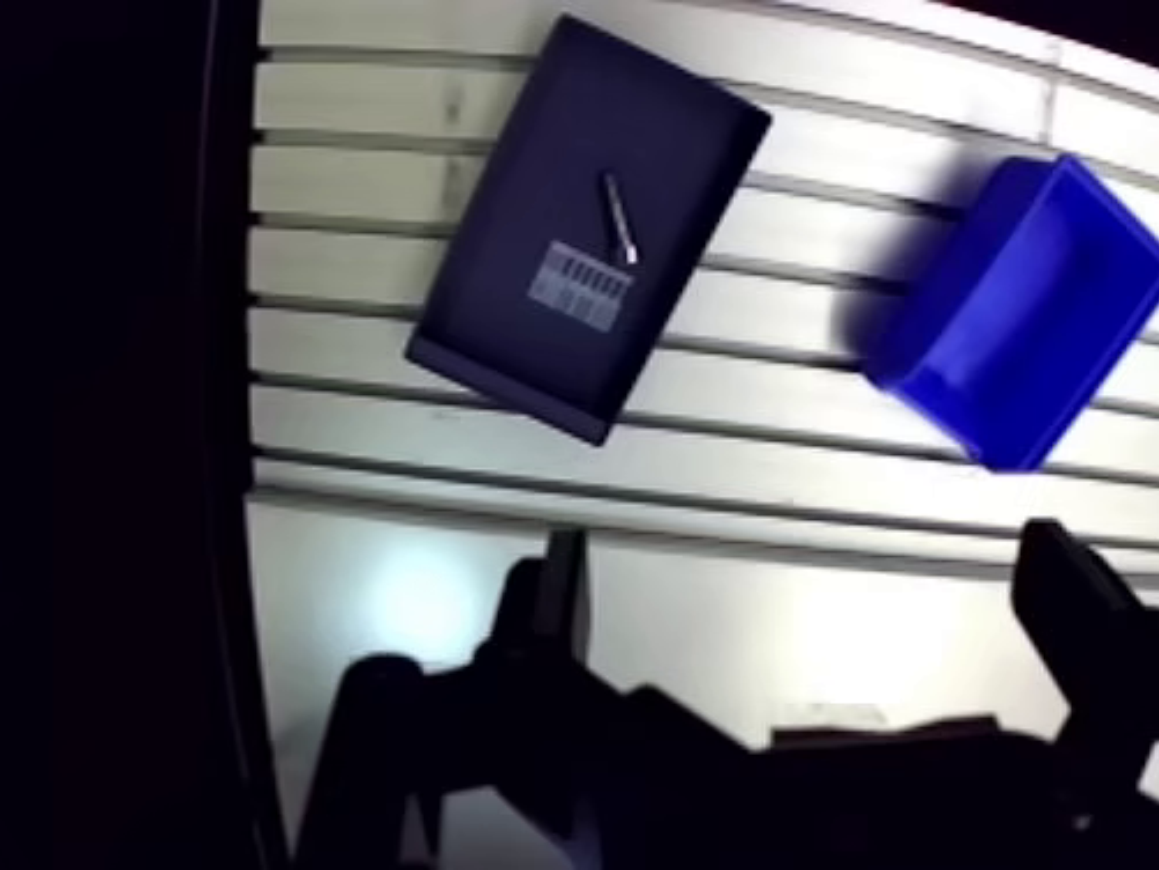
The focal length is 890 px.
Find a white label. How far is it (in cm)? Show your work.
Location: (584, 290)
Edges: (537, 266), (621, 306)
Size in the image = √((621 − 537)² + (306 − 266)²) = 93 px
True size ≈ 5.3 cm
Depth = focal length × true size / size in the image = 890 × 5.3 / 93 = 50.7 cm
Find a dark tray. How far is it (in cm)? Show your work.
Location: (669, 142)
Edges: (498, 402), (668, 62)
Size in the image = √((668 − 498)² + (402 − 62)²) = 380 px
True size ≈ 21.2 cm
Depth = focal length × true size / size in the image = 890 × 21.2 / 380 = 49.7 cm
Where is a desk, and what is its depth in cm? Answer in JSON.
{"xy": [831, 487], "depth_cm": 55.2}
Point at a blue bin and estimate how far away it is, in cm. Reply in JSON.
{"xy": [1037, 290], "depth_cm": 50.8}
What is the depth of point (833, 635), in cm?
58.0
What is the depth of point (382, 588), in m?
0.557
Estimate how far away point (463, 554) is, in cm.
54.9
